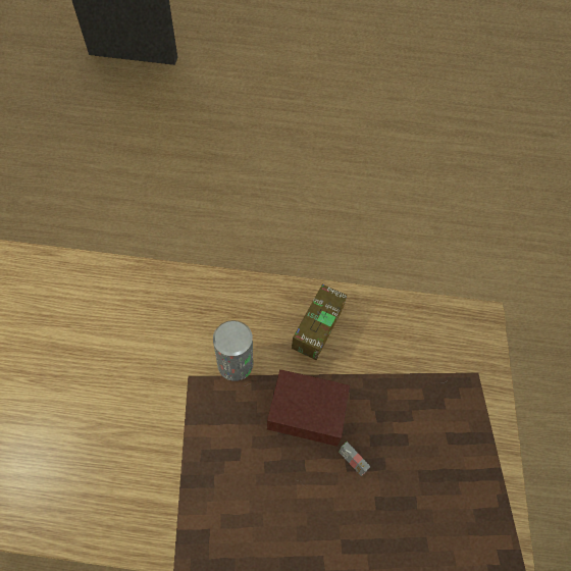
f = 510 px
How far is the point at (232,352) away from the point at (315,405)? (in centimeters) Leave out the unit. 16.8
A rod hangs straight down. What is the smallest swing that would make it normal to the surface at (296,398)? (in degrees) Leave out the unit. 0
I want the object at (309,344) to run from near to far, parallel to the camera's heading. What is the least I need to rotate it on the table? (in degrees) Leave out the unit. 23
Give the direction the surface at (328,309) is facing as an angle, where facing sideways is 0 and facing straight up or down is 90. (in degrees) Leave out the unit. 90
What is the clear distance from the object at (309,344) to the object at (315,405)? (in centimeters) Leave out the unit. 5.5
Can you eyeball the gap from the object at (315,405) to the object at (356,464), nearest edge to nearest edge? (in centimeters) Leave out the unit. 0.8
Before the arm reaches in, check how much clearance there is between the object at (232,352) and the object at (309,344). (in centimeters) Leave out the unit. 7.8
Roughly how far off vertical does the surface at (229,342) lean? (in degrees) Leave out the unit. 90
